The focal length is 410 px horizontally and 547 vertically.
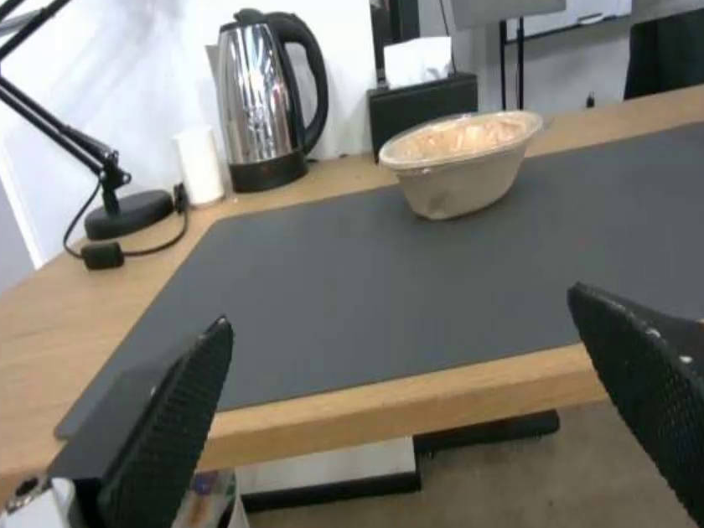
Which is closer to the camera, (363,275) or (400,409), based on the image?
(400,409)

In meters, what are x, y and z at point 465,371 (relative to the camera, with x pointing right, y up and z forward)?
(0.073, -0.051, 0.256)

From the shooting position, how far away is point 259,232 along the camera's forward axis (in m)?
0.553

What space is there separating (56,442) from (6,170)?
0.865 metres

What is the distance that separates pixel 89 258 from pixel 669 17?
1.376 meters

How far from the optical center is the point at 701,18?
39.64 inches

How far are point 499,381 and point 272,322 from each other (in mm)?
190

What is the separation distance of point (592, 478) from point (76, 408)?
4.363ft

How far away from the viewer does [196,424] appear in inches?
3.79

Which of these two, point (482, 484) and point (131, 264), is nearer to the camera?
point (131, 264)

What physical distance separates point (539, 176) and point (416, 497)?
918mm

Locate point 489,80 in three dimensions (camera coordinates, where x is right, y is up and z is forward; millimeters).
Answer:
(901, 889, 2632)

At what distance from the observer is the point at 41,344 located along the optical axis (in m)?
0.394

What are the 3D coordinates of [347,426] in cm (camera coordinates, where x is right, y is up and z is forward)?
(-0.2, -7.4, 24.7)

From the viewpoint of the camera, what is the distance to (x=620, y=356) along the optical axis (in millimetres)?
97

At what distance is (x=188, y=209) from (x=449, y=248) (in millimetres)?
514

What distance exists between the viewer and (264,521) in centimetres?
124.8

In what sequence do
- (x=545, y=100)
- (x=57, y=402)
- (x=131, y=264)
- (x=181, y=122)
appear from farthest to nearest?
(x=545, y=100) → (x=181, y=122) → (x=131, y=264) → (x=57, y=402)

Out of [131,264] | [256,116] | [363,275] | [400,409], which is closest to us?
[400,409]

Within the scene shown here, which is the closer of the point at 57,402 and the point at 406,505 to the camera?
the point at 57,402

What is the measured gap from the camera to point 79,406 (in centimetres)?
29.5

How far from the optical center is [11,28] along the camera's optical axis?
1.998 ft

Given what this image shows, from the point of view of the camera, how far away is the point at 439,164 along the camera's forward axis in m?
0.423
